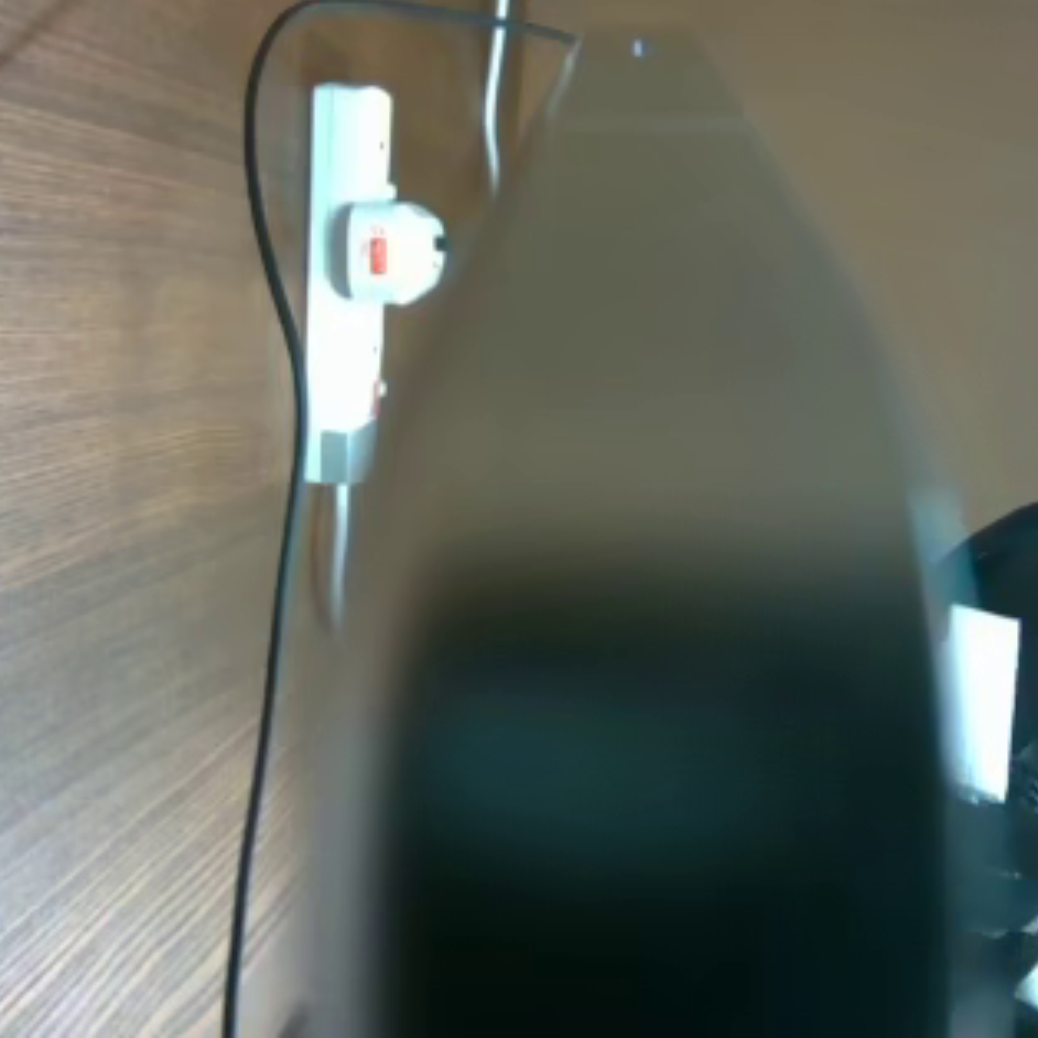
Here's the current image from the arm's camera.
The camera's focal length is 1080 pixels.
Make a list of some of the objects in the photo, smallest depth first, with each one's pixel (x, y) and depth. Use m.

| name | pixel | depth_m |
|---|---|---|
| white power plug | [391, 252] | 0.519 |
| white power strip | [352, 127] | 0.528 |

